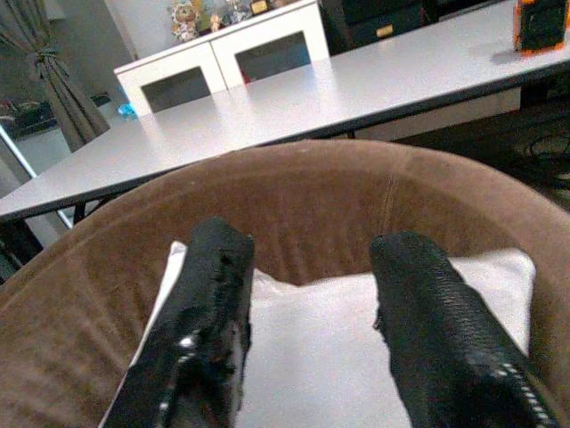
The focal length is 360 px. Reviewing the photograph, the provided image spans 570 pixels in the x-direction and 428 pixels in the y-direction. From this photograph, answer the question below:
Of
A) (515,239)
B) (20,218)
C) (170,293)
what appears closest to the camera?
(170,293)

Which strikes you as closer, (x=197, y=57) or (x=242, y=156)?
(x=242, y=156)

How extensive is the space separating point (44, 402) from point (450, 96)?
71.5 centimetres

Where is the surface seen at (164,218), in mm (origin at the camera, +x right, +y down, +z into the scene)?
(-184, 11, 544)

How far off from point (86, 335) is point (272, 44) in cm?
95.1

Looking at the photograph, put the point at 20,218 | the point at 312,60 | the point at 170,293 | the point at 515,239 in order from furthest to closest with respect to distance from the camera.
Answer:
the point at 312,60, the point at 20,218, the point at 515,239, the point at 170,293

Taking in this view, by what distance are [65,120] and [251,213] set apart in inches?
56.39

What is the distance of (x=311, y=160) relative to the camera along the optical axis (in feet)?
1.68

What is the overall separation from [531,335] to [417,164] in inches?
8.75

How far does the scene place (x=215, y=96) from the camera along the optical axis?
3.798 feet

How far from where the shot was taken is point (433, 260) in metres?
0.08

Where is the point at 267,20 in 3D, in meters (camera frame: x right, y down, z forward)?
(-0.058, -0.575, 1.081)

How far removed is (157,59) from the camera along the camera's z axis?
3.828ft

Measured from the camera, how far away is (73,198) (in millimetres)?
704

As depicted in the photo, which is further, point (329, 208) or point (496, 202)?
point (329, 208)

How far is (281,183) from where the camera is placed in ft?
1.67

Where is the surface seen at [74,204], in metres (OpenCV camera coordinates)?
(-0.420, -0.014, 0.711)

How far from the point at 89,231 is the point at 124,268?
9.1 centimetres

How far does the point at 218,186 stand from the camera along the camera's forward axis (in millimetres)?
541

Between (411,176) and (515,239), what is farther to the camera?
(411,176)

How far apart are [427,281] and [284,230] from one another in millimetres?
429

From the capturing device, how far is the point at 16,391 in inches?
18.55

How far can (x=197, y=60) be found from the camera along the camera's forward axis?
1.16 m
